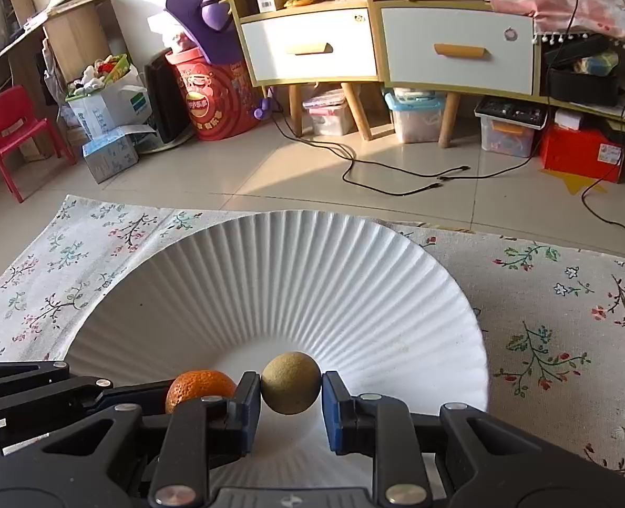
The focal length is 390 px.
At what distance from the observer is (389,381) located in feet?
0.535

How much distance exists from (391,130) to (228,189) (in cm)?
49.3

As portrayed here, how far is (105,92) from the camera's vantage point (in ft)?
4.007

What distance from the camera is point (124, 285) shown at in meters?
0.213

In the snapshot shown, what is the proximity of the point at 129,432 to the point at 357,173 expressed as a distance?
93.0cm

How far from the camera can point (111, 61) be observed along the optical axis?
1267 mm

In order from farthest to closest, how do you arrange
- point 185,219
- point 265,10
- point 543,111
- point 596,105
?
1. point 265,10
2. point 543,111
3. point 596,105
4. point 185,219

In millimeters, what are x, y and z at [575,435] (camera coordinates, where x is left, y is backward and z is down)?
(-126, -139, 81)

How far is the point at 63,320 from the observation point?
10.09 inches

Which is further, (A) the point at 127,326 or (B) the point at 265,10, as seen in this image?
(B) the point at 265,10

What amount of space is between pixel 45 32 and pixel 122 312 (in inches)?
63.56

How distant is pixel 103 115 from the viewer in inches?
50.16

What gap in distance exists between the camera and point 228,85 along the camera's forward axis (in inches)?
45.83

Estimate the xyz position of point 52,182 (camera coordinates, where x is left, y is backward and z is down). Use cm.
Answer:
(112.4, -142.3, -34.0)

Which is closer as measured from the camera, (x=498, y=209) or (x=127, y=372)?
(x=127, y=372)

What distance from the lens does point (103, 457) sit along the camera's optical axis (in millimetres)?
58

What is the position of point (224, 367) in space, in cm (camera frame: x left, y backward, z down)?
(4.7, -20.0, 6.0)

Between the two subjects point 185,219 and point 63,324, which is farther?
point 185,219

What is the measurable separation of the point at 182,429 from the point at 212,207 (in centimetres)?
92.7

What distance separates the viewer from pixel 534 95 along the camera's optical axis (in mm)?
758

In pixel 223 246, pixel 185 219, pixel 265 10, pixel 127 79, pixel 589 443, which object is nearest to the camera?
pixel 589 443

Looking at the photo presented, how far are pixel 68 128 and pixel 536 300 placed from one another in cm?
188.5

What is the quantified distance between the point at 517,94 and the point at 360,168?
444mm
